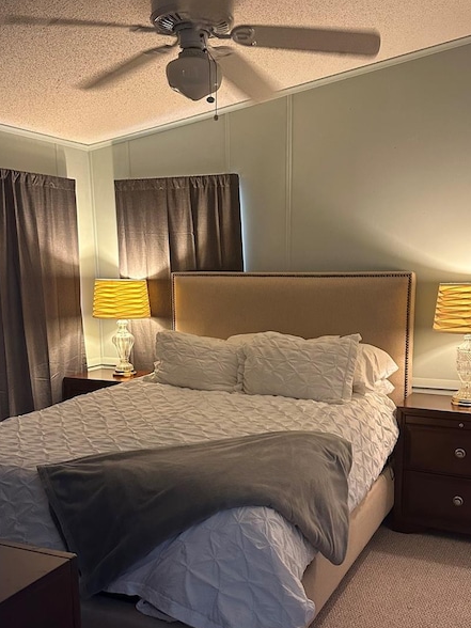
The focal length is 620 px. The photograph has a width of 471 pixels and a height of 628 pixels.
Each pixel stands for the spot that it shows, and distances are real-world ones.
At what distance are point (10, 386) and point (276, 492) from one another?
2596 mm

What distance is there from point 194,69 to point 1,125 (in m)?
2.25

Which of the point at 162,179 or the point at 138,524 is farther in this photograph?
the point at 162,179

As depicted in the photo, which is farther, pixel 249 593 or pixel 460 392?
pixel 460 392

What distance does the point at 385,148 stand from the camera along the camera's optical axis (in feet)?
12.6

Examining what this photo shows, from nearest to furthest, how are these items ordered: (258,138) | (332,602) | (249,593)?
1. (249,593)
2. (332,602)
3. (258,138)

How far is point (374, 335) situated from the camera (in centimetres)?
374

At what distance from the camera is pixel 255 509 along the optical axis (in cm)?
190

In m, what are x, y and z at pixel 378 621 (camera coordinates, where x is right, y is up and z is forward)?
(0.60, -1.28, 2.46)

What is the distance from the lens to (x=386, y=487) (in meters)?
3.19

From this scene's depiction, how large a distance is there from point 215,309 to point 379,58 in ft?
6.05

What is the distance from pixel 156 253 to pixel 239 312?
0.85 meters

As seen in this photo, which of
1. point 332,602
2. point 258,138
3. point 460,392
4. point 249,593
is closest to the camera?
point 249,593

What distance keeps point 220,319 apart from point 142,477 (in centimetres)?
224

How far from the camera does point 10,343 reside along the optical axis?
13.3 feet

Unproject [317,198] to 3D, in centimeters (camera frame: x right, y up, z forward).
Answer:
(54, 75, 407)

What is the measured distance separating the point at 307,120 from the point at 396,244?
1.01 meters

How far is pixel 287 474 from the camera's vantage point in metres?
2.12

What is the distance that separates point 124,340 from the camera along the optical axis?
4501 mm

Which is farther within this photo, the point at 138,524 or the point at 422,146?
the point at 422,146

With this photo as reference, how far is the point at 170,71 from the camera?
2.38 meters

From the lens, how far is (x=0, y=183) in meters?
4.04

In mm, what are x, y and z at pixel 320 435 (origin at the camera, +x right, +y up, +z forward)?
(361, -514, 2562)
